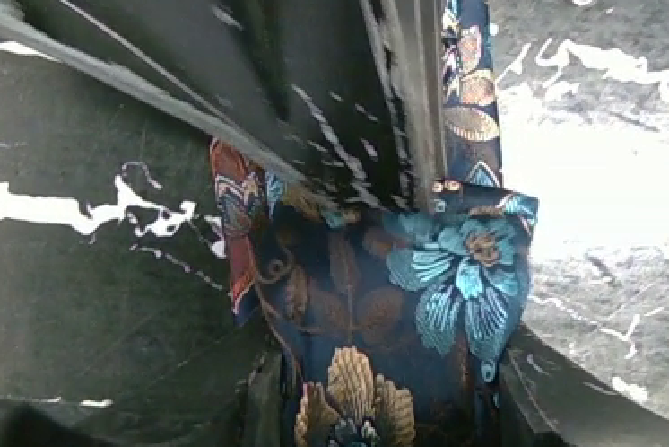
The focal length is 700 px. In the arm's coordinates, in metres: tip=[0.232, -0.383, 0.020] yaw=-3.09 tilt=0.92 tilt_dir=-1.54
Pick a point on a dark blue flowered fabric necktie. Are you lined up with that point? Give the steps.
Dark blue flowered fabric necktie: pixel (391, 311)
Where the gripper would land if lowered vertically: (399, 301)
Error right in the image ≈ -0.002 m
Error up in the image ≈ 0.002 m
Image right, in the arm's axes = (cos(yaw), sin(yaw)) = (cos(-3.09), sin(-3.09)) = (-0.999, -0.052)
Image up, in the arm's axes = (-sin(yaw), cos(yaw)) = (0.052, -0.999)
Move = error right · image right + error up · image up = -0.002 · (-0.999, -0.052) + 0.002 · (0.052, -0.999) = (0.002, -0.002) m
Goal = tip + move = (0.232, -0.383) + (0.002, -0.002) = (0.234, -0.385) m
Distance to move = √(0.002² + (-0.002)²) = 0.003 m
Lined up (within 0.02 m)? 0.003 < 0.02, so yes
